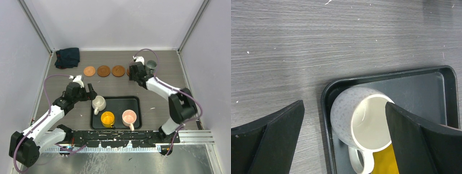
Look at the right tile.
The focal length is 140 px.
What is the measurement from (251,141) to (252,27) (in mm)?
202

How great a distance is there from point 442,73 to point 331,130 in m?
0.313

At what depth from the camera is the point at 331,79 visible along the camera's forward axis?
25.3cm

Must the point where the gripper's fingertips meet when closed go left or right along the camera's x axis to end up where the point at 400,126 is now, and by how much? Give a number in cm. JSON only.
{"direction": "right", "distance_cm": 4.3}

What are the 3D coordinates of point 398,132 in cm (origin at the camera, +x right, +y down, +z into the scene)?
(4.1, 3.6, 11.3)

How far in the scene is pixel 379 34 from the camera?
28.8 centimetres

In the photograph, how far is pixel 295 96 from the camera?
0.231 meters

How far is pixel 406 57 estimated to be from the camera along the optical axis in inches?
12.49

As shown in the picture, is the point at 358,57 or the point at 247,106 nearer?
the point at 247,106

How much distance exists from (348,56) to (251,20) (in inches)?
6.25

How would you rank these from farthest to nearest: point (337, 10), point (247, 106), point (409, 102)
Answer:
point (409, 102) → point (337, 10) → point (247, 106)

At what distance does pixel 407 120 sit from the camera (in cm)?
9.6

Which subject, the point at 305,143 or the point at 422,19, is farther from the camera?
the point at 422,19

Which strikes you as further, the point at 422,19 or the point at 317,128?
the point at 422,19

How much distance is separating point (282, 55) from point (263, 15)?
0.206 ft

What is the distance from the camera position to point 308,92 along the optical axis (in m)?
0.238

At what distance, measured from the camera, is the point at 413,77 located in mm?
324

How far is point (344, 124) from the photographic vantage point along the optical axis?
18.2cm

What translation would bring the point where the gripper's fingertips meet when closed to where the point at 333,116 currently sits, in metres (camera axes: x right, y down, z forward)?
(-0.016, 0.025, 0.057)

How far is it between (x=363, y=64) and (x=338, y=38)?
68 mm

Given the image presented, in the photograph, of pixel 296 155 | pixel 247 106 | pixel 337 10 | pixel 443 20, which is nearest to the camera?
pixel 247 106

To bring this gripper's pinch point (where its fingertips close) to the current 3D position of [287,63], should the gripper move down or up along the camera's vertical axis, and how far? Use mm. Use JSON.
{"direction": "up", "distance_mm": 55}

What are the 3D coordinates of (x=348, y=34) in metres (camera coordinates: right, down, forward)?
(0.004, -0.099, 0.263)

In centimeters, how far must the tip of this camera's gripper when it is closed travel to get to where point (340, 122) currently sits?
4.9

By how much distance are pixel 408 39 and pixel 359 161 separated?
0.270 metres

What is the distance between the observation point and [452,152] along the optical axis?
0.057 m

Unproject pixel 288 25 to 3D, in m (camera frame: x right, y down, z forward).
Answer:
(-0.093, -0.099, 0.224)
